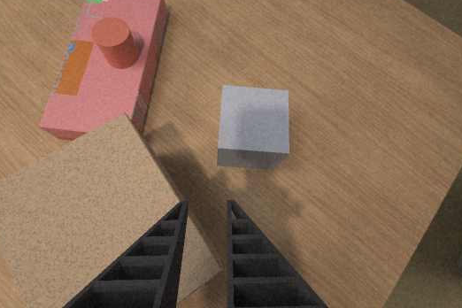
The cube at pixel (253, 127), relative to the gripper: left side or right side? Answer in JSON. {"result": "right"}
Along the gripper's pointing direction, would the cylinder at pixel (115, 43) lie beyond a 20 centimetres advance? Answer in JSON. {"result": false}
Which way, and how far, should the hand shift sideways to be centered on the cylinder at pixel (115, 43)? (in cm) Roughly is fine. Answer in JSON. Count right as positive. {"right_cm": -8}
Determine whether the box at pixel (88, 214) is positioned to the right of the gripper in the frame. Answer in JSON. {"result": false}
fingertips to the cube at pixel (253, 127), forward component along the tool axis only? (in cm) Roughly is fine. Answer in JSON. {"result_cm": 10}
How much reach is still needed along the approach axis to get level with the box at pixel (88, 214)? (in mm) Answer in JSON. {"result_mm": 19}
